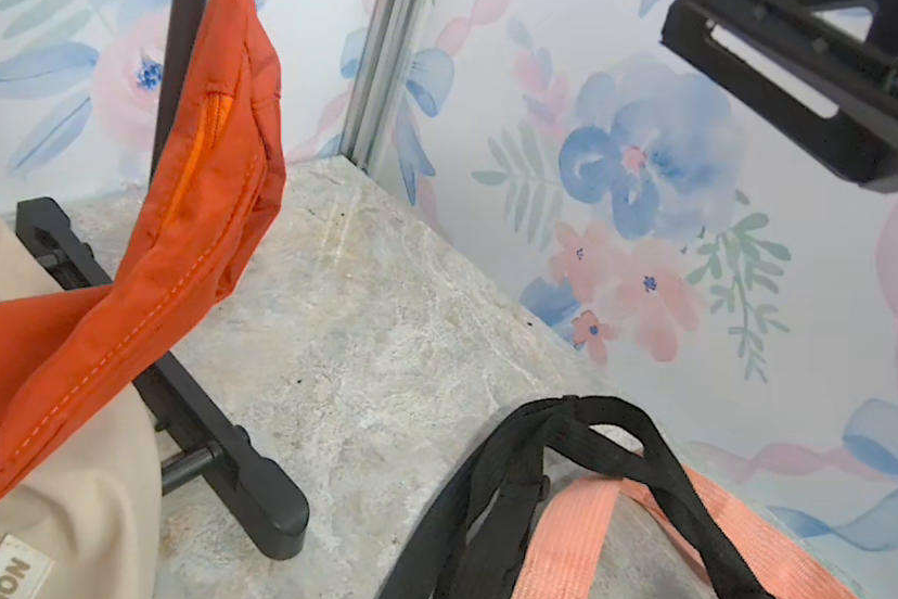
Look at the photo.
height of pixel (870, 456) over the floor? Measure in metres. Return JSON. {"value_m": 0.05}
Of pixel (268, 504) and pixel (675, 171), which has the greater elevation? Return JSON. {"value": "pixel (675, 171)"}
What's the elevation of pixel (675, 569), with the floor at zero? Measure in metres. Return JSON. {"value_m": 0.00}
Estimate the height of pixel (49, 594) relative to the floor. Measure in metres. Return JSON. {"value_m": 0.03}
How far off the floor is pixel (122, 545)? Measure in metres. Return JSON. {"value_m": 0.05}
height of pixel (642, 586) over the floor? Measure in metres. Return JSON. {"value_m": 0.00}
